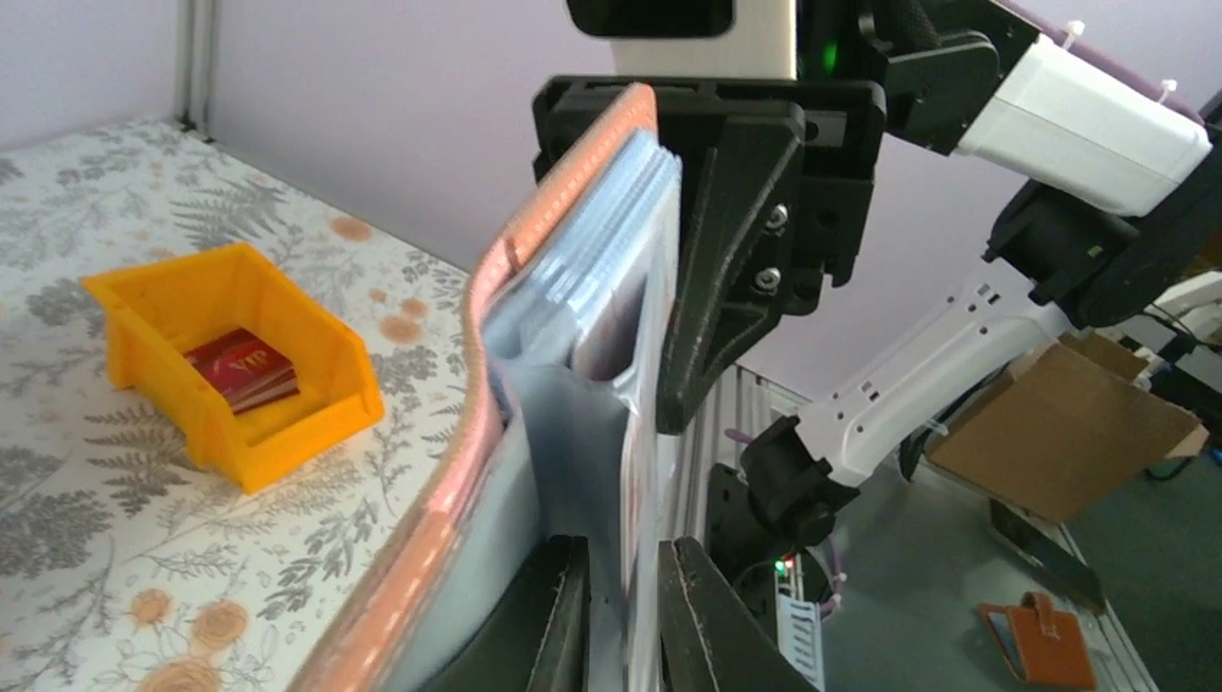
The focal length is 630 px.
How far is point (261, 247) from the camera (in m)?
0.631
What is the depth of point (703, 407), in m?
0.750
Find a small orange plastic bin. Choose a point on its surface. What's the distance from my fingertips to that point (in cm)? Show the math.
Where the fingertips would meet: pixel (625, 570), depth ≈ 9.5 cm
Small orange plastic bin: pixel (176, 302), depth ≈ 47.6 cm
Forward = object depth - fingertip depth = 47.6 - 9.5 = 38.1 cm
Right of the fingertips ≈ -33.9 cm
Down from the fingertips ≈ -6.7 cm
Distance = √(forward² + right² + down²) = √(38.1² + (-33.9)² + (-6.7)²) = 51.4 cm
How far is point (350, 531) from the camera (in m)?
0.447
